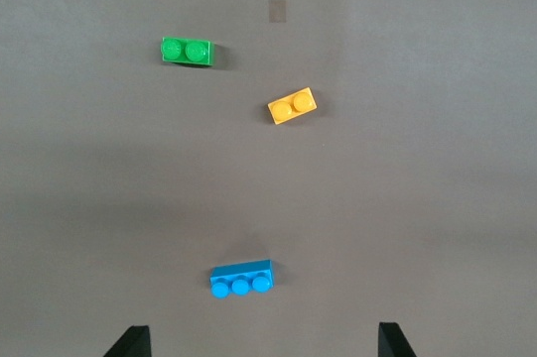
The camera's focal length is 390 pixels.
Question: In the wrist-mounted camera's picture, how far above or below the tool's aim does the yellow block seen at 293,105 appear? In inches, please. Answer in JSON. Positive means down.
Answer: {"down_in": -5}

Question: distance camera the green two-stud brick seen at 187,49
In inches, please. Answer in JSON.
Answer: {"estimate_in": 20}

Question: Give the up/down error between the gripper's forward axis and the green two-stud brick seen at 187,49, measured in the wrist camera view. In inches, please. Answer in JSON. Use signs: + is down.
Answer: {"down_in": -8}

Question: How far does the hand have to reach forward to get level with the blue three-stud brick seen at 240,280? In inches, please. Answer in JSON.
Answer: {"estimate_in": 16}

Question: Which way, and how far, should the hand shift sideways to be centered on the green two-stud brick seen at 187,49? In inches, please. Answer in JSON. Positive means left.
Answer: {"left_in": 5}

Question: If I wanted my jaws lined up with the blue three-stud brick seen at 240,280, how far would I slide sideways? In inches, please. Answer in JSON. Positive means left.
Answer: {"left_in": 3}

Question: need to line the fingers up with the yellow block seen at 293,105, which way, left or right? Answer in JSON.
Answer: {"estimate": "right"}

